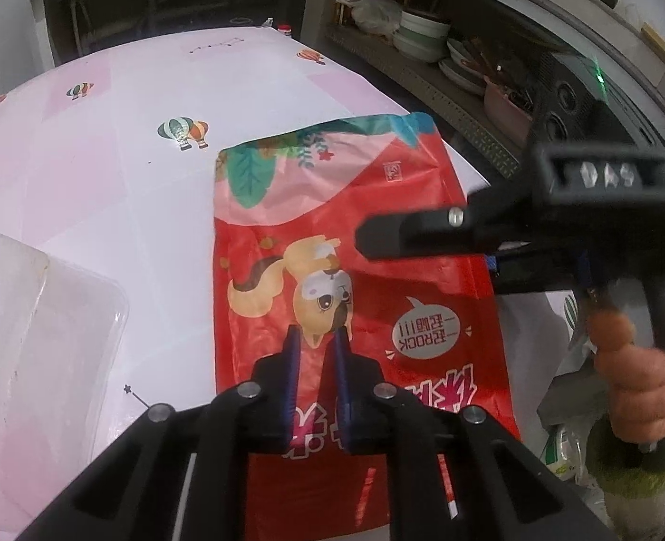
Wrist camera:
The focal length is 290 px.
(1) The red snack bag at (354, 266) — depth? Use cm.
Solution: 13.4 cm.
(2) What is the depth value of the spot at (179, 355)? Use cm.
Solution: 11.7 cm.
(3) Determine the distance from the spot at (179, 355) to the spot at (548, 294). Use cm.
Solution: 25.5 cm.
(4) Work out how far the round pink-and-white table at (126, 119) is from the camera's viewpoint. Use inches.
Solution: 7.3 in.
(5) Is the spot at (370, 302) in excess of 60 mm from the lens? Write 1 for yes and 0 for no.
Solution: 1
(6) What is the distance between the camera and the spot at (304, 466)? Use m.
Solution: 0.099 m.
